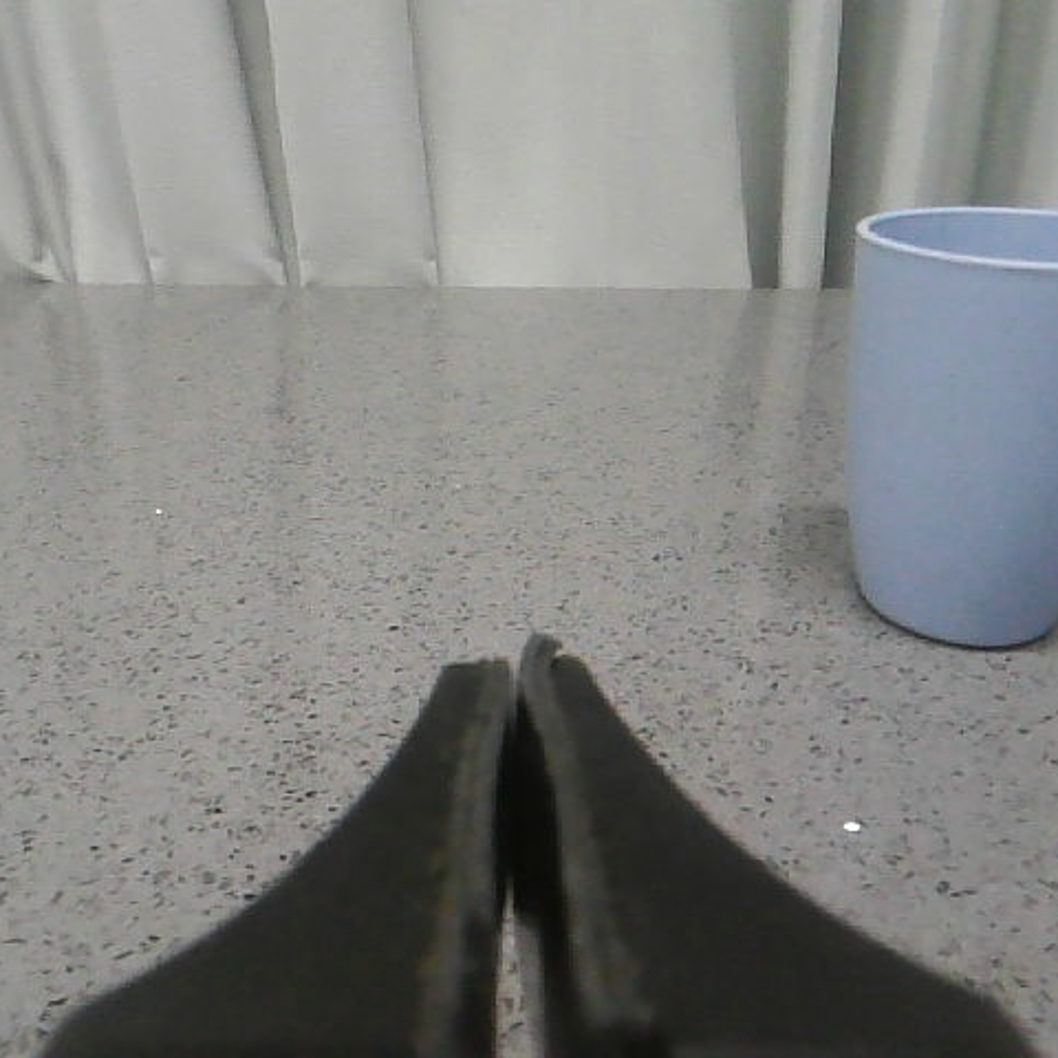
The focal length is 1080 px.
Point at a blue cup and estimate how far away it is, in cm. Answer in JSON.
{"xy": [1010, 329], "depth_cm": 24.4}
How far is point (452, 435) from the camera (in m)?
0.442
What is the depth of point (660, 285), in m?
0.677
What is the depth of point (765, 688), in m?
0.274
